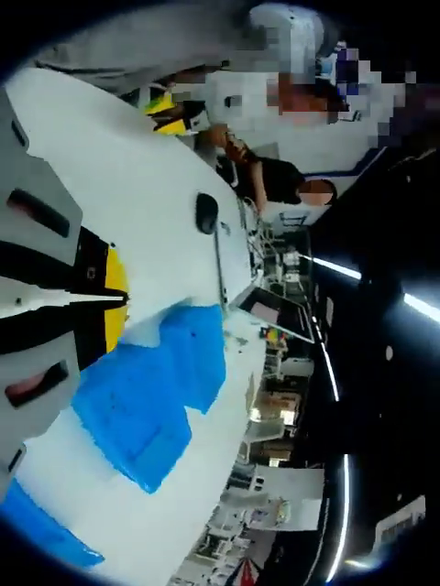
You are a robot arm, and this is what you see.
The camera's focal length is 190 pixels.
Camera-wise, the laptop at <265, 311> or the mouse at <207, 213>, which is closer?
the mouse
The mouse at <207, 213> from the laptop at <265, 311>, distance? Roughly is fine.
about 32 centimeters
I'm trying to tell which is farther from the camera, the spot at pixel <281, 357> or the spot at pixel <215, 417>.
the spot at pixel <281, 357>
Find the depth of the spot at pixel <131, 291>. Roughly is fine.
about 22 centimeters
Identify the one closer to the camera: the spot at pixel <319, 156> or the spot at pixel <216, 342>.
the spot at pixel <216, 342>
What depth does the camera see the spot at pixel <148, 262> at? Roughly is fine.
about 25 centimeters
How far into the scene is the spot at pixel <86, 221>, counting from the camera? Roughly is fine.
about 15 centimeters
